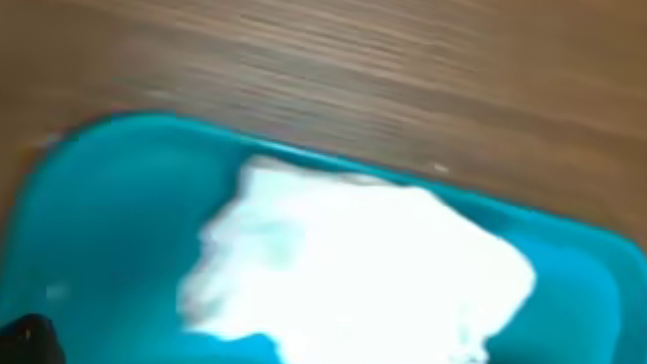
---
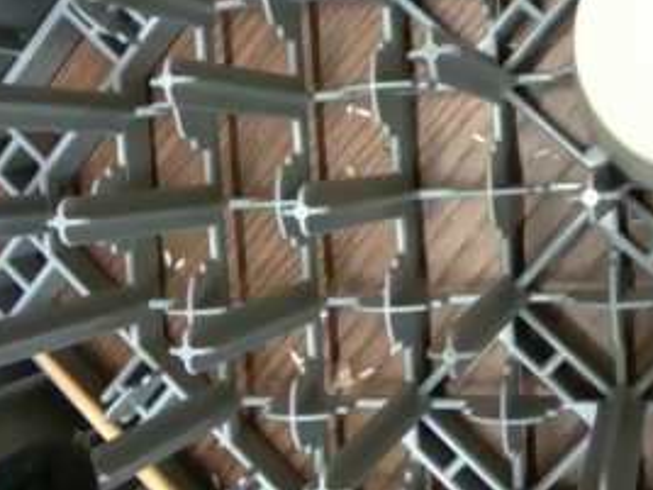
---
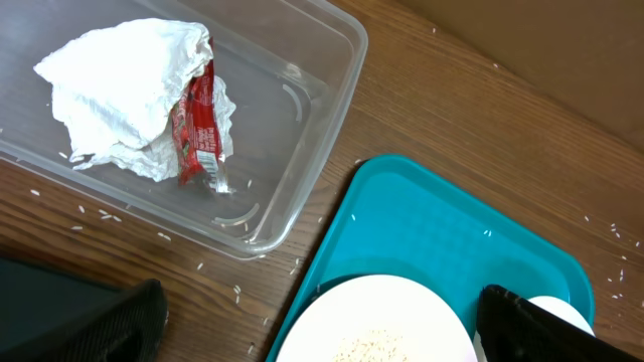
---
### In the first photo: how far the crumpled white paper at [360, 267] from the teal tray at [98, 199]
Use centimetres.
10.9 cm

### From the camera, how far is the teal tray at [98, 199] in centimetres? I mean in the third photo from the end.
26.6 cm

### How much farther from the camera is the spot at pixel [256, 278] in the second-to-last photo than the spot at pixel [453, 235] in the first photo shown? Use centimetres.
4.3 cm

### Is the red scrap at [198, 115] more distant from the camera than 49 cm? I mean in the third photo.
nope

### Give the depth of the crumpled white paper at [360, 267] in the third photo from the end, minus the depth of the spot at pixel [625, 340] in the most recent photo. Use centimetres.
-9.4 cm

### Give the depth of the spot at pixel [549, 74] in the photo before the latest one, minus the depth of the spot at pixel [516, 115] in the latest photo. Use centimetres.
-15.6 cm

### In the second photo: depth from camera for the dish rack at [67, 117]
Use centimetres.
28.9 cm

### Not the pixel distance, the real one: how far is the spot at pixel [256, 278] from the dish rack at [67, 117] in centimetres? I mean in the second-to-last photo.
9.0 cm

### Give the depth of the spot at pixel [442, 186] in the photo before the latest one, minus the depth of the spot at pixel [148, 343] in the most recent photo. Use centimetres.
19.7 cm

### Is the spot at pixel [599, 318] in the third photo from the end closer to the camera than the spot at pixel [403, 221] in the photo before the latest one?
nope

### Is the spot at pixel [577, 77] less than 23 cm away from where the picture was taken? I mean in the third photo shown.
nope

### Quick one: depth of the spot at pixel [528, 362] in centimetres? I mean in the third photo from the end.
32.7 cm

